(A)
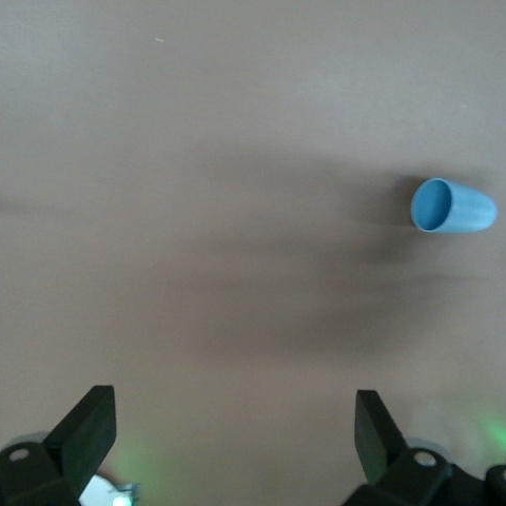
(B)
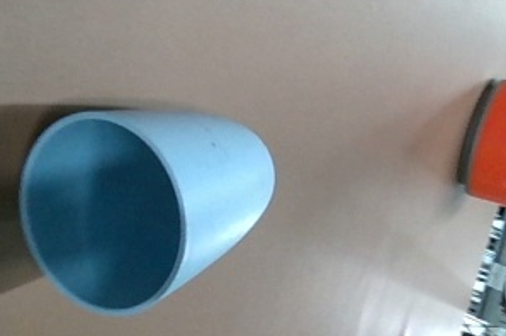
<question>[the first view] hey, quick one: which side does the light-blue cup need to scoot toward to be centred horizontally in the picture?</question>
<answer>Left</answer>
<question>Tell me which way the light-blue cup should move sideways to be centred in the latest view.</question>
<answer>Right</answer>
